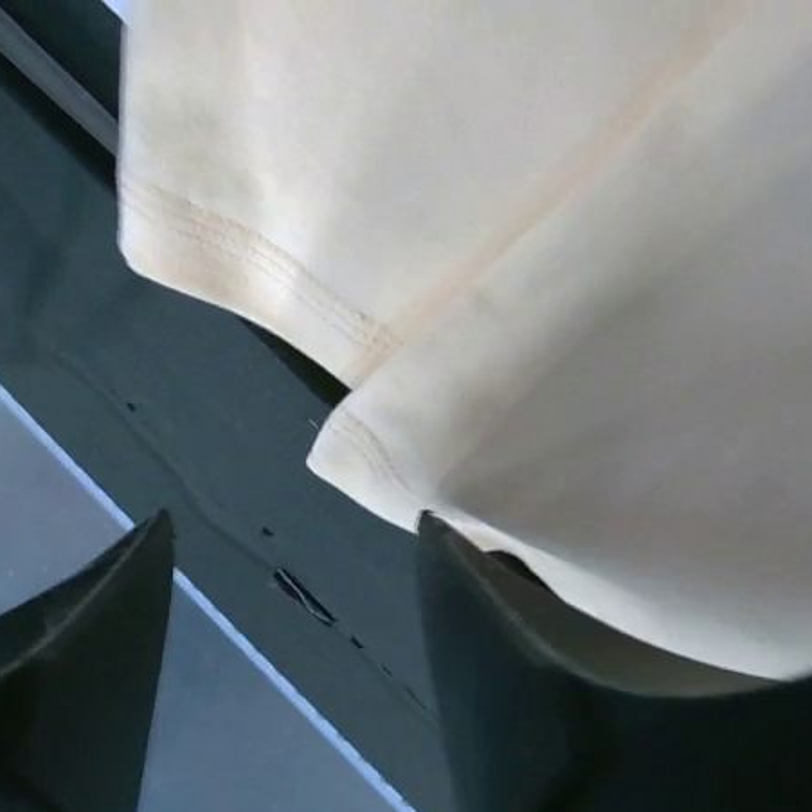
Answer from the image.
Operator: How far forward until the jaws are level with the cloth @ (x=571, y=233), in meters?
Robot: Estimated 0.023 meters.
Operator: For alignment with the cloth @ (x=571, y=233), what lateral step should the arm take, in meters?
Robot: Something like 0.048 meters right.
